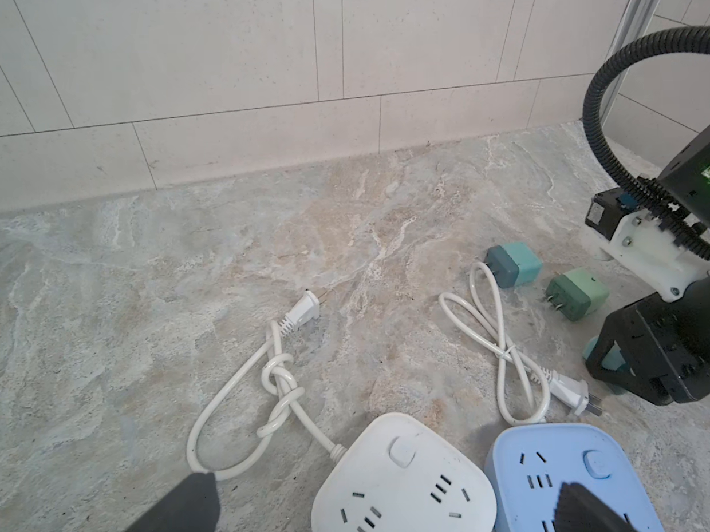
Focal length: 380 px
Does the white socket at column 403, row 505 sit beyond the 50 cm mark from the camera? No.
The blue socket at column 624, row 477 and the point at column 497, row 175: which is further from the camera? The point at column 497, row 175.
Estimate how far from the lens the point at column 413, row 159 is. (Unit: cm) 59 cm.
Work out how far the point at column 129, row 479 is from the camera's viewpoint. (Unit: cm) 28 cm.
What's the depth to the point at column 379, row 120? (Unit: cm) 61 cm.
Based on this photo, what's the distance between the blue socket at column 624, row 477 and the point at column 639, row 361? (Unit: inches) 3 in.
